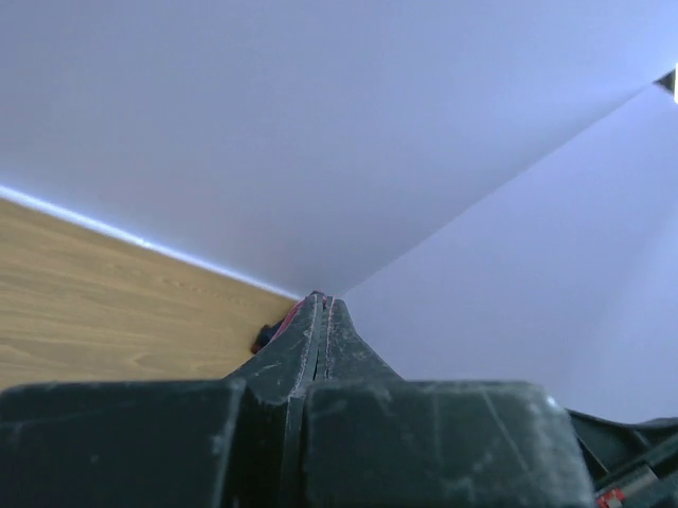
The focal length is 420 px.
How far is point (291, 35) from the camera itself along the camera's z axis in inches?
21.79

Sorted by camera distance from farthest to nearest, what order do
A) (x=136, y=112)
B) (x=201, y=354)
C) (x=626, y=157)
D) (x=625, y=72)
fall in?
(x=626, y=157) → (x=625, y=72) → (x=201, y=354) → (x=136, y=112)

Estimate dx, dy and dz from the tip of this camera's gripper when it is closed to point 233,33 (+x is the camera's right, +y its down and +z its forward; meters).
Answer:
(-0.133, -0.308, 0.379)

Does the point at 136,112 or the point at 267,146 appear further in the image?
the point at 267,146

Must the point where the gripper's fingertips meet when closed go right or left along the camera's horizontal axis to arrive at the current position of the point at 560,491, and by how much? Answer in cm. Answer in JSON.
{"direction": "right", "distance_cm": 2.1}

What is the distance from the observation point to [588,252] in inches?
32.68

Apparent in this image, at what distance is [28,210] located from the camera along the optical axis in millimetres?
603

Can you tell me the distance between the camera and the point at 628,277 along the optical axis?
777 mm

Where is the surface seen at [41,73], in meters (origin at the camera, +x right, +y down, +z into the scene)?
(-0.370, -0.230, 0.505)

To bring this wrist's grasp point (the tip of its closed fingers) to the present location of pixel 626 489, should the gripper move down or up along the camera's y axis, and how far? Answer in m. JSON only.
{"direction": "down", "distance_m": 0.156}

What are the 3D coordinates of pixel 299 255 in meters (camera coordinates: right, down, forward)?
(-0.099, -0.010, 0.969)

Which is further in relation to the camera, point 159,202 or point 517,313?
point 517,313

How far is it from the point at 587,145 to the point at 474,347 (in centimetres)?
50.1

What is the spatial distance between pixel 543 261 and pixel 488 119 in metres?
0.324

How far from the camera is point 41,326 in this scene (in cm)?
53.4

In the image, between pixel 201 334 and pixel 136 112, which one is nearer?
pixel 136 112

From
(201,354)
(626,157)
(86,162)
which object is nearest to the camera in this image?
(86,162)

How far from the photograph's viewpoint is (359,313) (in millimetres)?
1126

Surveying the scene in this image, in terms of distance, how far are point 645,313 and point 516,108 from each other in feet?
1.463

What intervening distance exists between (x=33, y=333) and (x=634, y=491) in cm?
65.2

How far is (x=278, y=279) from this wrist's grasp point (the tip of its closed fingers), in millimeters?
885

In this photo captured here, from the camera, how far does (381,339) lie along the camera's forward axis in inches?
41.71

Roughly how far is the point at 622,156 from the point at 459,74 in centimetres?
42.4

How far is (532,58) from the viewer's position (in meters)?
0.697

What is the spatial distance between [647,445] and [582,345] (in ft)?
1.705

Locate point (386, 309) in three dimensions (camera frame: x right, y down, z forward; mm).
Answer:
(115, 129, 1080)

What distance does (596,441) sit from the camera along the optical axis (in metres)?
0.330
